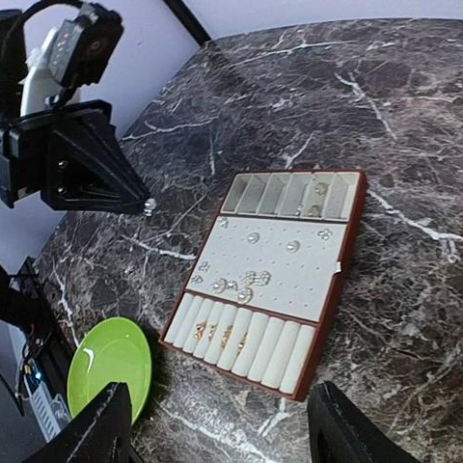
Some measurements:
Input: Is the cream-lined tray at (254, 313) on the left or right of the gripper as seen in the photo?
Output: Right
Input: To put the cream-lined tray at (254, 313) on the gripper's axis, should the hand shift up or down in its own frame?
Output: Down
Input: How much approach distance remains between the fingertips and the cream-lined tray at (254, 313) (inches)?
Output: 6.3 inches
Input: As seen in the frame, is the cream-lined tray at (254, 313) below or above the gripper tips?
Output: Above
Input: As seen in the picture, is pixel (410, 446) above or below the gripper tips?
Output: Below
